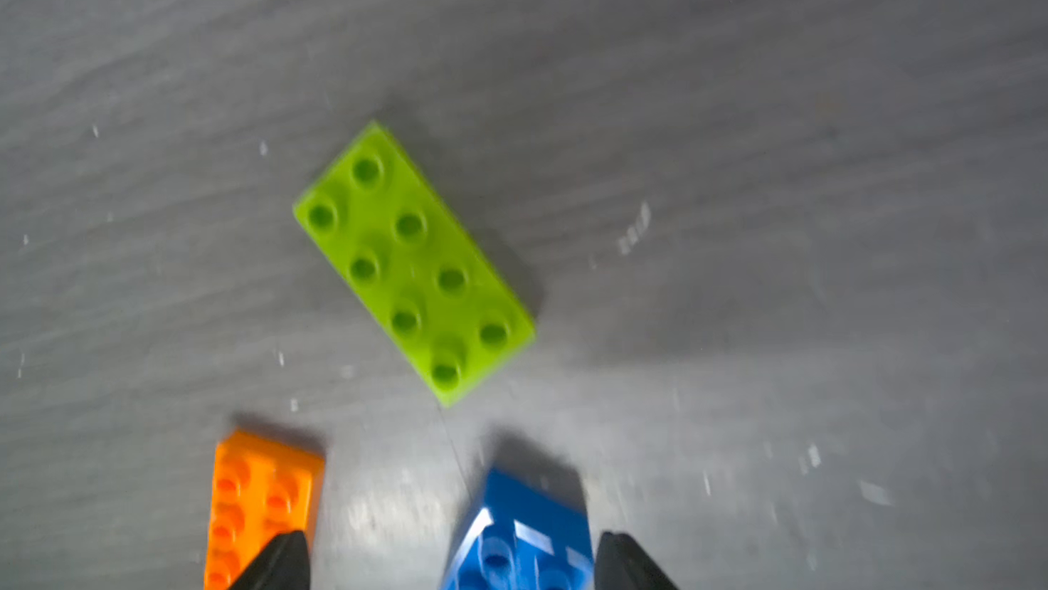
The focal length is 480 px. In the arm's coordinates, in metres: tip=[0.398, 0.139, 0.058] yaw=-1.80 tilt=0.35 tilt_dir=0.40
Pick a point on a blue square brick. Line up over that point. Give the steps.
Blue square brick: pixel (515, 574)
Spot straight below the gripper: (502, 442)
Gap right in the image: about 0.006 m
Gap up in the image: about -0.023 m
Image right, in the arm's axes = (cos(yaw), sin(yaw)) = (cos(-1.80), sin(-1.80)) = (-0.227, -0.974)
Image up, in the arm's axes = (-sin(yaw), cos(yaw)) = (0.974, -0.227)
Move = gap right * image right + gap up * image up = 0.006 * (-0.227, -0.974) + (-0.023) * (0.974, -0.227) = (-0.024, -0.001) m
New position = tip + move = (0.398, 0.139) + (-0.024, -0.001) = (0.374, 0.138) m
Length of the move = sqrt((-0.024)^2 + (-0.001)^2) = 0.024 m
Already lined up (within 0.02 m)? 0.024 >= 0.02, so no
